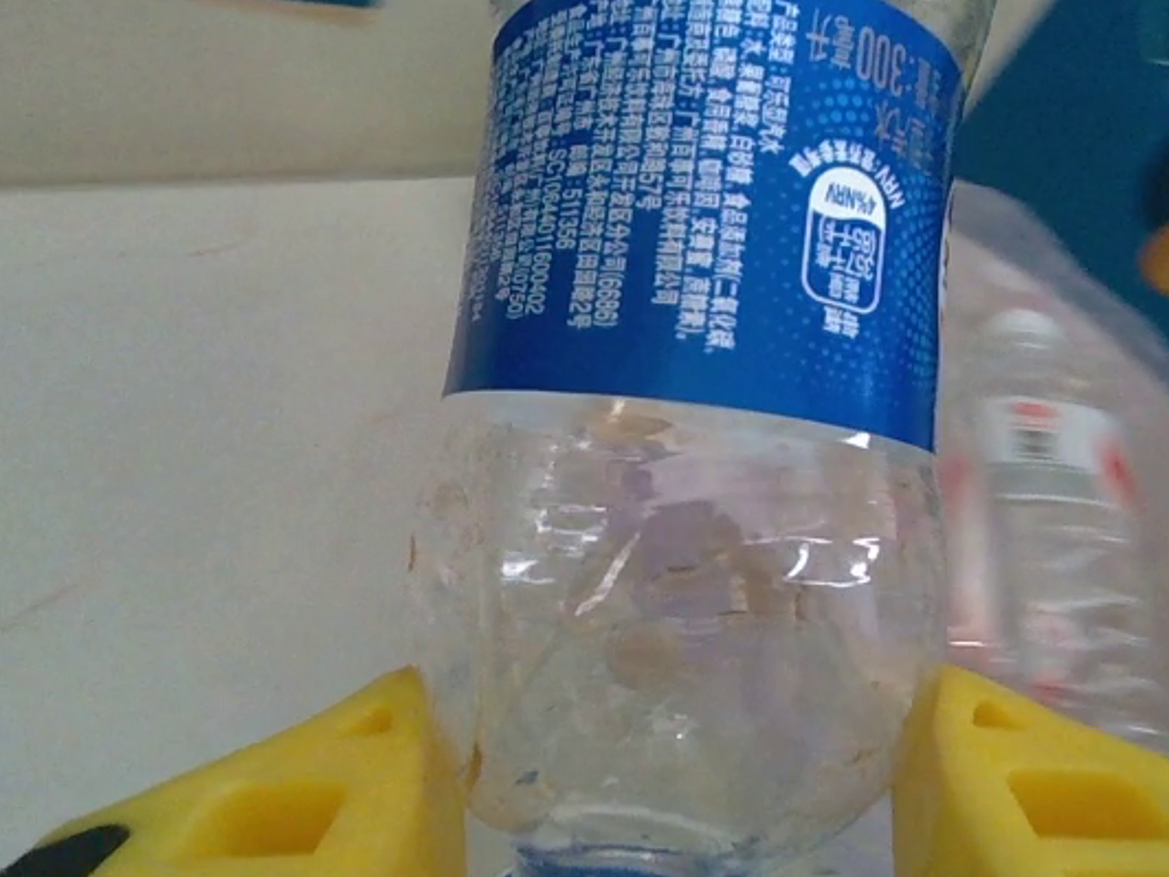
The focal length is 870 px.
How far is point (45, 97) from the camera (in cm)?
53.3
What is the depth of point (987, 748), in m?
0.074
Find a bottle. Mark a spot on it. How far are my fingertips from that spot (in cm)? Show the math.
Where the fingertips would meet: pixel (681, 729), depth ≈ 9.4 cm
Bottle: pixel (677, 535), depth ≈ 7.5 cm
Forward = object depth − fingertip depth = 7.5 − 9.4 = -1.9 cm
Right of the fingertips ≈ -0.1 cm
Down from the fingertips ≈ -2.4 cm
Distance = √(forward² + right² + down²) = √((-1.9)² + (-0.1)² + (-2.4)²) = 3.1 cm
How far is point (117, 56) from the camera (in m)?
0.542
